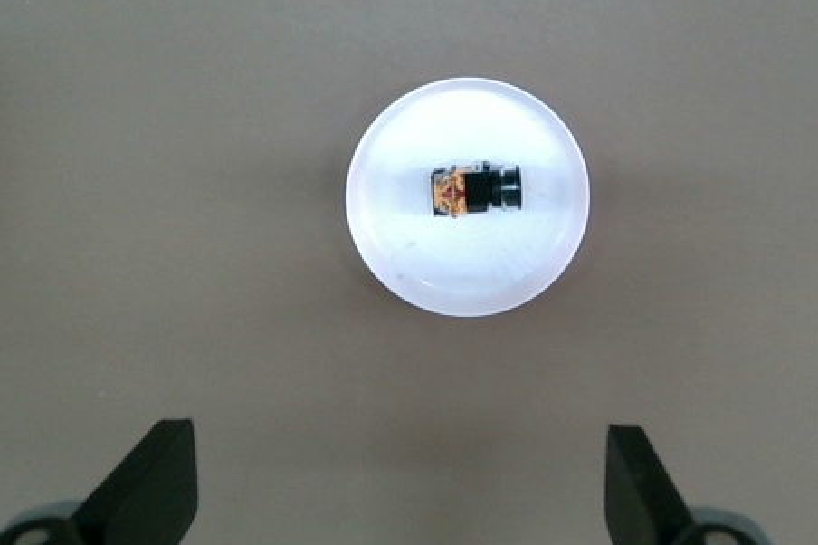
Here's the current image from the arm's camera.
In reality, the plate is 184 mm wide.
